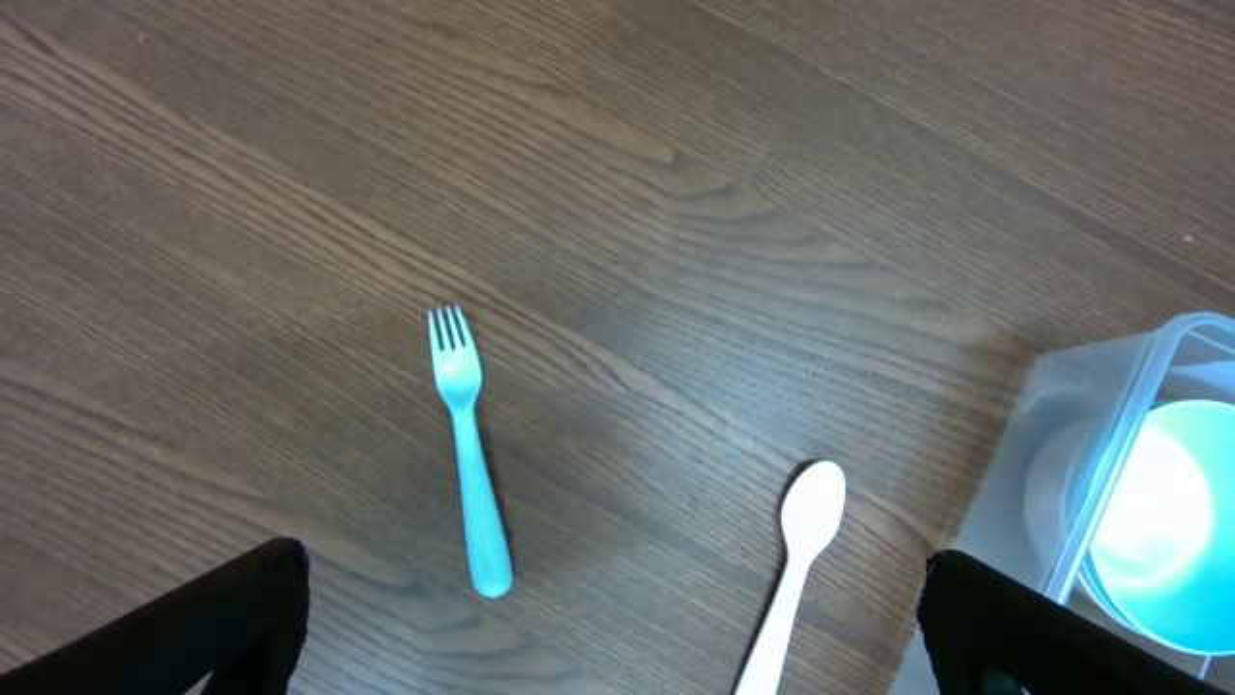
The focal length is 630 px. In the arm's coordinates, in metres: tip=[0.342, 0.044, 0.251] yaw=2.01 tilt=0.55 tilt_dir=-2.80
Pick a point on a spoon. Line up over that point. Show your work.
Spoon: at (813, 504)
Going straight down, the gripper lands at: (587, 451)
Error right in the image ≈ 0.125 m
Error up in the image ≈ -0.028 m
Image right, in the arm's axes = (cos(yaw), sin(yaw)) = (cos(2.01), sin(2.01)) = (-0.425, 0.905)
Image up, in the arm's axes = (-sin(yaw), cos(yaw)) = (-0.905, -0.425)
Move = error right * image right + error up * image up = 0.125 * (-0.425, 0.905) + (-0.028) * (-0.905, -0.425) = (-0.028, 0.125) m
Target = tip + move = (0.342, 0.044) + (-0.028, 0.125) = (0.314, 0.169) m
Length of the move = sqrt((-0.028)^2 + 0.125^2) = 0.128 m
Already lined up (within 0.02 m)? 0.128 >= 0.02, so no
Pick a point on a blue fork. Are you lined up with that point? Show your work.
Blue fork: at (452, 346)
Going straight down, the gripper lands at: (587, 451)
Error right in the image ≈ -0.075 m
Error up in the image ≈ 0.056 m
Image right, in the arm's axes = (cos(yaw), sin(yaw)) = (cos(2.01), sin(2.01)) = (-0.425, 0.905)
Image up, in the arm's axes = (-sin(yaw), cos(yaw)) = (-0.905, -0.425)
Move = error right * image right + error up * image up = -0.075 * (-0.425, 0.905) + 0.056 * (-0.905, -0.425) = (-0.019, -0.092) m
Target = tip + move = (0.342, 0.044) + (-0.019, -0.092) = (0.323, -0.048) m
Length of the move = sqrt((-0.019)^2 + (-0.092)^2) = 0.094 m
Lined up (within 0.02 m)? 0.094 >= 0.02, so no
